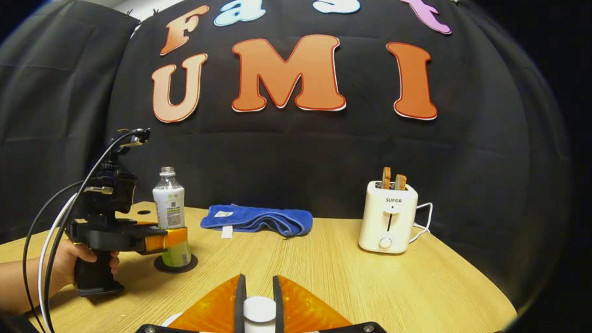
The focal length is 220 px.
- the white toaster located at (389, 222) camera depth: 43 cm.
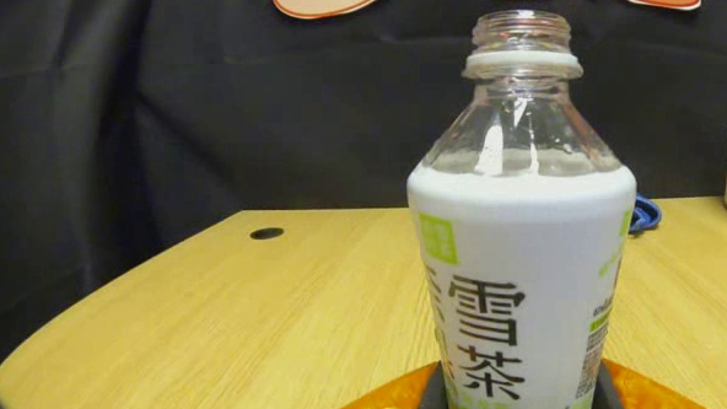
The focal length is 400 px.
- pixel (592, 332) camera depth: 8 cm.
